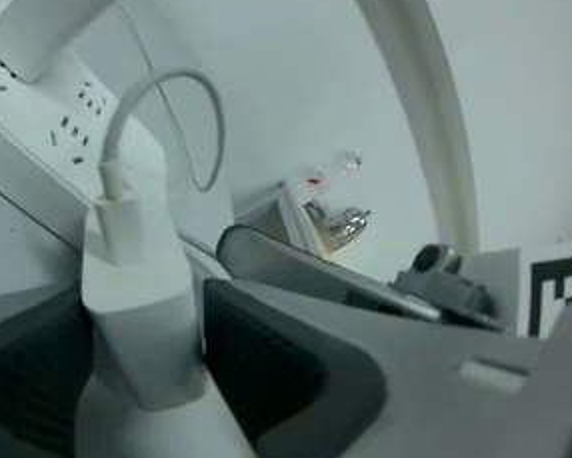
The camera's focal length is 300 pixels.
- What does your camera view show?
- It shows a gripper holding a white charger with a white cable plugged into it, next to a white power strip on a pale surface.
- How much distance separates the camera from the point at (311, 201) (cm)?
- about 135.7 centimetres
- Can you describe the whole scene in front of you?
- My gripper's dark pads are around a white charger with a cable looping out of it, and a white power strip with several sockets lies at the upper left. Further back on the pale surface are an open box-like item and some clear, shiny objects. On the right there is part of a black-and-white printed marker and a curved beige band.
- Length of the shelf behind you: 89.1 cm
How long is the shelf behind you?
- 89.1 cm
- Along the viewing direction, how far away is the point at (57, 9) (cm)?
- about 6.3 centimetres
- Depth estimate for the point at (333, 211), please. (Unit: cm)
- about 149.2 centimetres
- Distance of the point at (93, 249) from the lens (cm)?
- about 8.6 centimetres
